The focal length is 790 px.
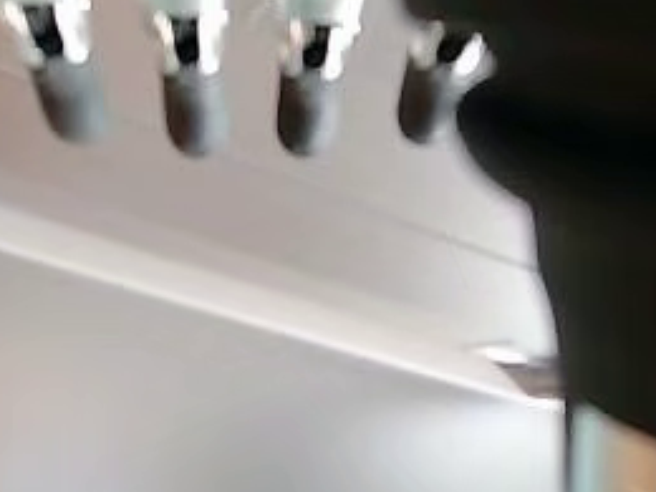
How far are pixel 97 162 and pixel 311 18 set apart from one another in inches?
31.32

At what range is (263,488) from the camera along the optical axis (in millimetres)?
1020

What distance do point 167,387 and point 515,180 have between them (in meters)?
0.988

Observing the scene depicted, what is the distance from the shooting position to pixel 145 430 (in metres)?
0.979

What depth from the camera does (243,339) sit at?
1102 millimetres

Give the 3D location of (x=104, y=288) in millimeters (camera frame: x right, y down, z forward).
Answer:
(-295, 57, 1036)

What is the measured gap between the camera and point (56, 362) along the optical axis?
0.962 m

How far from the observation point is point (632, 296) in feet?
0.247

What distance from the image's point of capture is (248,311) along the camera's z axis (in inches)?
44.30

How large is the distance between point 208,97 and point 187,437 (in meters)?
0.871

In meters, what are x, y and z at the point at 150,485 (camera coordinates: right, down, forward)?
(-0.224, 0.300, 0.950)

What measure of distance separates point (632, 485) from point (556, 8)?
0.167 feet

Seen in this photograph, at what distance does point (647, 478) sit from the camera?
0.272 ft

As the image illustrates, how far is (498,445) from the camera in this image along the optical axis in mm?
1243

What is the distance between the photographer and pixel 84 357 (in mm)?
983

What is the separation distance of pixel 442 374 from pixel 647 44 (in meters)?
1.211

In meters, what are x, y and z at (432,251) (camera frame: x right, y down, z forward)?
(0.136, 0.009, 1.047)
